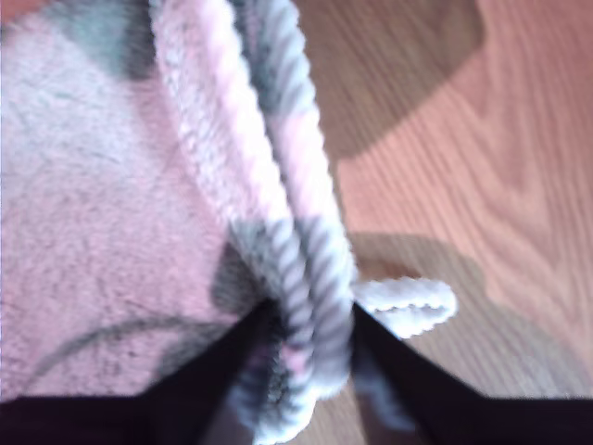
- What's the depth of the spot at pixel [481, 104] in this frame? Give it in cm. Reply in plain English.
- The distance between the lens and the spot at pixel [481, 104] is 17.1 centimetres.
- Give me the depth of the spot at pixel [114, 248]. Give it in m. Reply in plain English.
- From where the picture was taken, the spot at pixel [114, 248] is about 0.143 metres away.
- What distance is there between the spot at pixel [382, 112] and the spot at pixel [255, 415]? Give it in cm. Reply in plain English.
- The estimated distance from the spot at pixel [255, 415] to the spot at pixel [382, 112] is 11.7 centimetres.
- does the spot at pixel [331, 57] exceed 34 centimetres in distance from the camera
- no
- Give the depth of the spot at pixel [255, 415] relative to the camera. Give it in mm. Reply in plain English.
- The spot at pixel [255, 415] lies at roughly 106 millimetres from the camera.
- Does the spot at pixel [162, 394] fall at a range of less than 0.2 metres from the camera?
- yes
